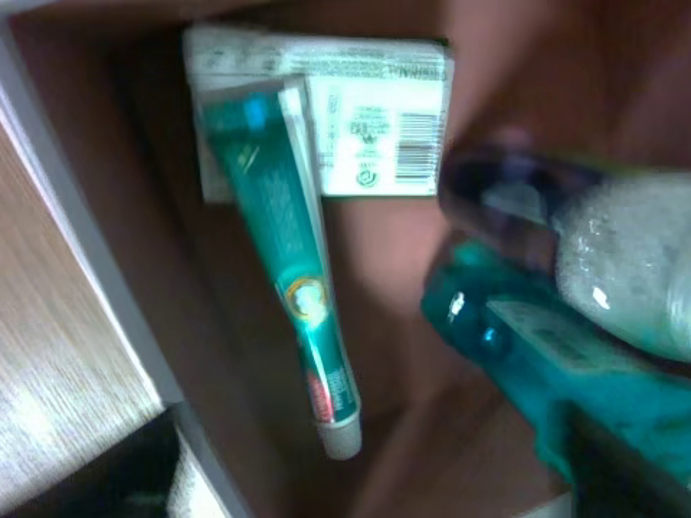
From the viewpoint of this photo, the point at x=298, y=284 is 6.3 inches away.
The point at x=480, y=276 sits 7.5 inches from the camera.
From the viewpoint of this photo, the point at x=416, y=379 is 9.0 inches away.
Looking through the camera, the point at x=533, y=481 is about 6.9 inches away.
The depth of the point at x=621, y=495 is 2.5 inches.
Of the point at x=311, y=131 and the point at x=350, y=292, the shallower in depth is the point at x=311, y=131.
